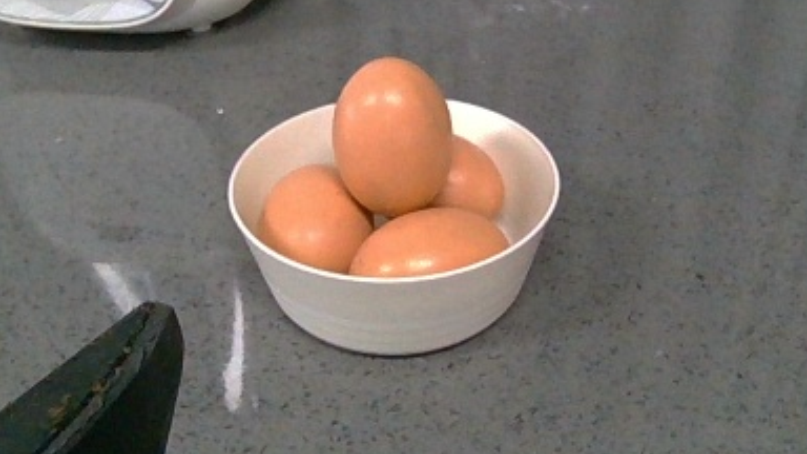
Aligning the TCP with the egg @ [389, 118] requires a shift to the left.
Measured along the approach axis, the fingertips are short of the bowl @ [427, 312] by 129 millimeters.
The along-axis distance from the fingertips to the egg @ [389, 118] works out to 175 millimeters.
Horizontally, the bowl is offset from the gripper to the left.
